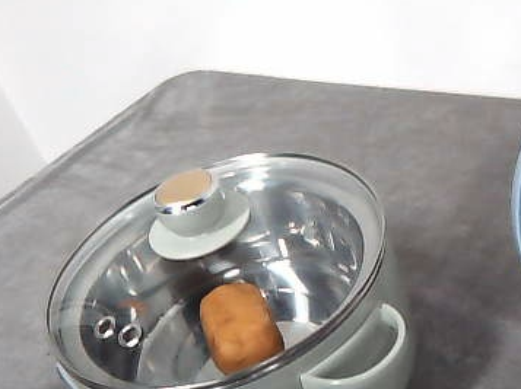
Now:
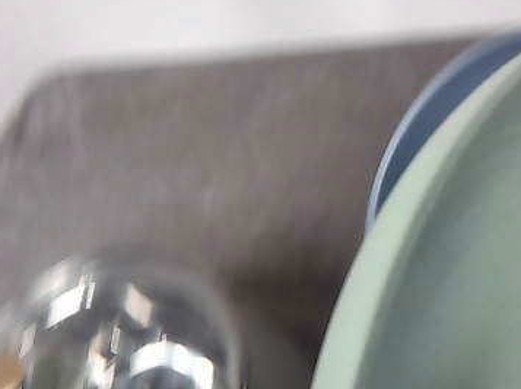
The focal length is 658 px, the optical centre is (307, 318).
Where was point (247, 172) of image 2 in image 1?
[360, 169]
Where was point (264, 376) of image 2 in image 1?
[392, 261]
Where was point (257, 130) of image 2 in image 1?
[375, 142]
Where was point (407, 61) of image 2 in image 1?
[520, 117]
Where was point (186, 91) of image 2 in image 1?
[313, 106]
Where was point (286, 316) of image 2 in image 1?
hidden
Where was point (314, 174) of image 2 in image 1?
[422, 179]
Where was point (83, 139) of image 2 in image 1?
[209, 124]
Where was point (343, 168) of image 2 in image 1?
[450, 179]
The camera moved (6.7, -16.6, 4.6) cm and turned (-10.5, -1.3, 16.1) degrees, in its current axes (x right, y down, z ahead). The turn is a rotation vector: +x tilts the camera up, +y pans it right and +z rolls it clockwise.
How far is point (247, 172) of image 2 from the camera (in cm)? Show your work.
Same point in image 1: (360, 169)
Lens distortion: small
Corrected for the turn = (360, 169) rotated by (10.5, 1.3, -16.1) degrees = (315, 25)
Shift in y = 25 − 172 = -147 px
Pixels from centre = 25 − 318 = -293 px
Depth = (focal length × move down − pixels from centre × move ahead) ÷ shift = (658 × (-16.6) − (-293) × 4.6) ÷ (-147) = (-10922.8 − (-1347.8)) ÷ (-147) = -9575 ÷ (-147) = 65.1 cm
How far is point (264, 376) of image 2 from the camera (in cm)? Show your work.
Same point in image 1: (392, 261)
Lens distortion: small
Corrected for the turn = (392, 261) rotated by (10.5, 1.3, -16.1) degrees = (373, 113)
Shift in y = 113 − 376 = -263 px
Pixels from centre = 113 − 318 = -205 px
Depth = (focal length × move down − pixels from centre × move ahead) ÷ shift = (658 × (-16.6) − (-205) × 4.6) ÷ (-263) = (-10922.8 − (-943)) ÷ (-263) = -9979.8 ÷ (-263) = 37.9 cm
